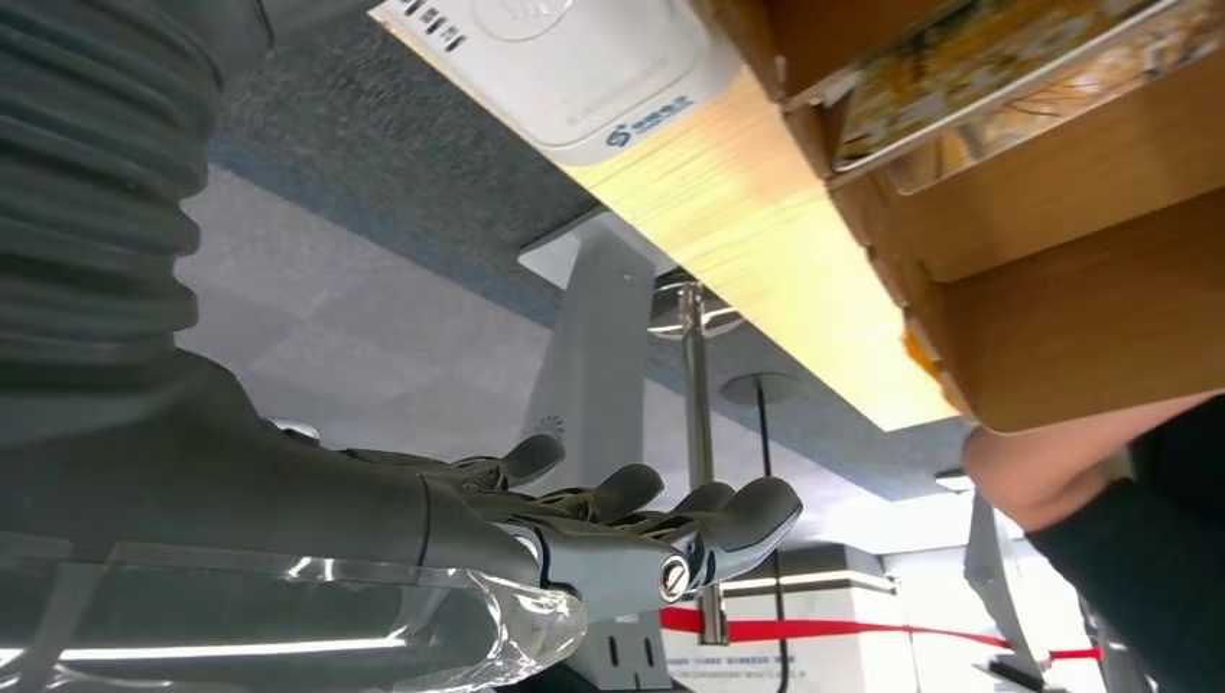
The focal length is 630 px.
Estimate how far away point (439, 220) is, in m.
1.556
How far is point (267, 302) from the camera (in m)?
1.945
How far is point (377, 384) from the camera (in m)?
2.498
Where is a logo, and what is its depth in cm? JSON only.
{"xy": [623, 133], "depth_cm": 24.4}
